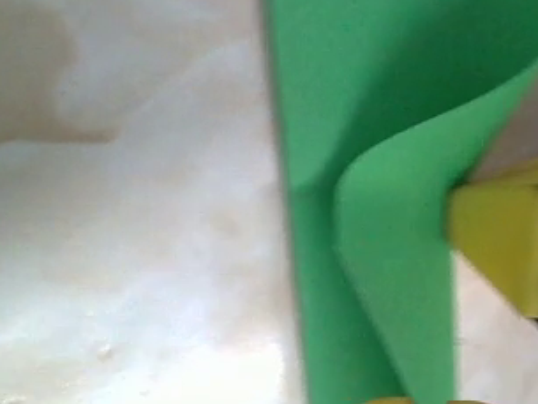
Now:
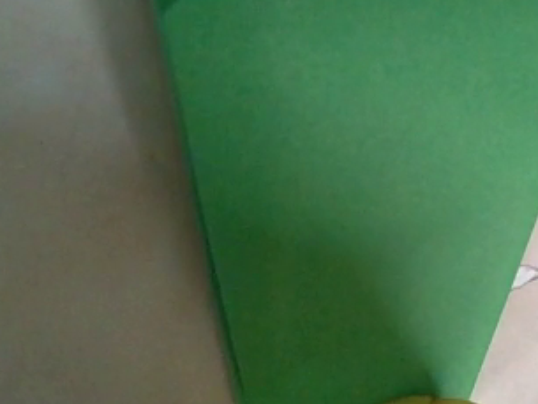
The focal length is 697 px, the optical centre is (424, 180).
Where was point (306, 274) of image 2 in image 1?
[348, 326]
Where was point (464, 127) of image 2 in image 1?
[417, 262]
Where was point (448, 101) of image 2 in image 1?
[409, 250]
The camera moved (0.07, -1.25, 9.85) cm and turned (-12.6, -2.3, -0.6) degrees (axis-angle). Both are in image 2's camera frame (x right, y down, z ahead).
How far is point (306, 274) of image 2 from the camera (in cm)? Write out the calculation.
Match in image 1: (348, 326)
Lens distortion: small
Without the rotation = (348, 326) rotated by (12.6, 2.3, 0.6) degrees = (377, 170)
Shift in y = 170 - 274 = -104 px
Pixels from centre = 170 - 180 = -10 px
Depth = (focal length * move down - pixels from centre * move ahead) / shift = (697 * (-1.25) - (-10) * 9.85) / (-104) = (-871.25 - (-98.5)) / (-104) = -772.75 / (-104) = 7.4 cm
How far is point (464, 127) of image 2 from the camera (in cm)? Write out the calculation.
Match in image 1: (417, 262)
Lens distortion: small
Without the rotation = (417, 262) rotated by (12.6, 2.3, 0.6) degrees = (445, 108)
Shift in x = 445 - 464 = -19 px
Pixels from centre = 445 - 424 = 21 px
Depth = (focal length * move right - pixels from centre * move ahead) / shift = (697 * 0.07 - 21 * 9.85) / (-19) = (48.79 - 206.85) / (-19) = -158.06 / (-19) = 8.3 cm
